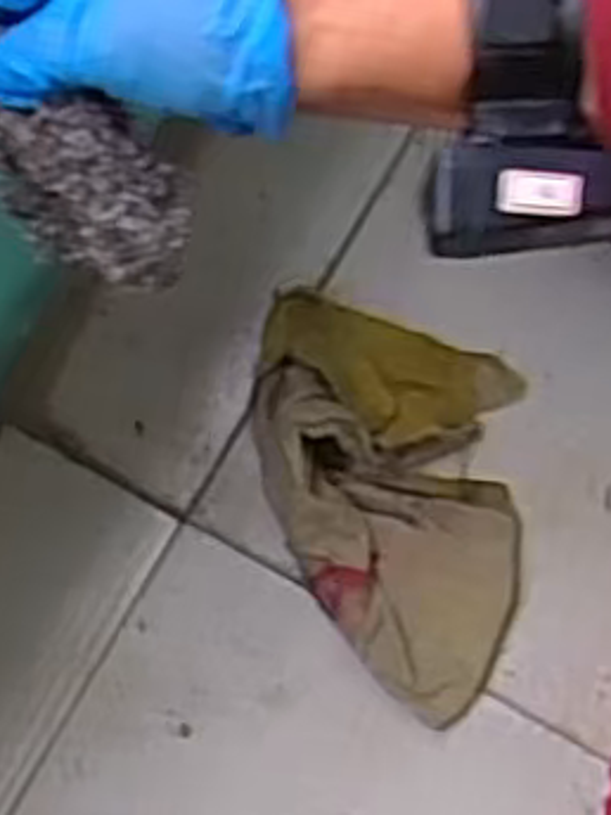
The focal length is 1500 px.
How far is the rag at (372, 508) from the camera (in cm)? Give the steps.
Edge pixels: (435, 337), (423, 723)
Real span ≈ 24.3 cm
Span in the image = √((435 - 423)² + (723 - 337)²) = 386 px
Depth = focal length × real span / span in the image = 1500 × 24.3 / 386 = 94.4 cm
